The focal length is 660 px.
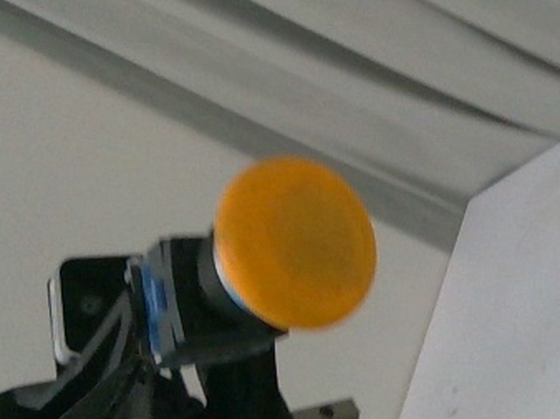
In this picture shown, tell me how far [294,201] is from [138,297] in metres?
0.066

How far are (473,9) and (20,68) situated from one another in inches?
23.22

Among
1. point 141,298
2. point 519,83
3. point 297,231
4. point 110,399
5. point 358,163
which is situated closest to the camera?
point 110,399

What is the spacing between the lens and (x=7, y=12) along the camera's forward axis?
0.895 meters

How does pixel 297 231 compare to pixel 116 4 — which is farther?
pixel 116 4

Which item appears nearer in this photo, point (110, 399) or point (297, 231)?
point (110, 399)

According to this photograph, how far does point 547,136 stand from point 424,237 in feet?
0.872

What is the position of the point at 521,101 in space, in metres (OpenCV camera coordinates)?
(0.258, -0.116, 0.686)

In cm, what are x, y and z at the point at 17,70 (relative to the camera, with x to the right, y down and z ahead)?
(-33.6, -17.9, 88.1)

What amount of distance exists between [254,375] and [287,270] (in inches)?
4.20

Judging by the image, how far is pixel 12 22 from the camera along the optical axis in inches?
35.16

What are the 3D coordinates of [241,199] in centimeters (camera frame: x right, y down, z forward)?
(-0.8, -0.2, 14.3)

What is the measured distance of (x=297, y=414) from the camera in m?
0.266

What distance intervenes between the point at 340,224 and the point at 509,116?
2.068ft

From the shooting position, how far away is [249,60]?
785 mm

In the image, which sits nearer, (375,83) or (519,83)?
(519,83)

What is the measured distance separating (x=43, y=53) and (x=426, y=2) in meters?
0.532

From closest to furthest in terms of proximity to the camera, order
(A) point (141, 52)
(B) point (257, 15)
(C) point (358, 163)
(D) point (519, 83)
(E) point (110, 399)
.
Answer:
(E) point (110, 399) < (D) point (519, 83) < (B) point (257, 15) < (A) point (141, 52) < (C) point (358, 163)

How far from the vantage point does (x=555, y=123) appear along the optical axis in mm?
701

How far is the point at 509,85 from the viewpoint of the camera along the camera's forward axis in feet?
2.181

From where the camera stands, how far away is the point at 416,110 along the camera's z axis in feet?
2.508

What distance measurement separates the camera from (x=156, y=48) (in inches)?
32.92

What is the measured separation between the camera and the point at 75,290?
0.277 m
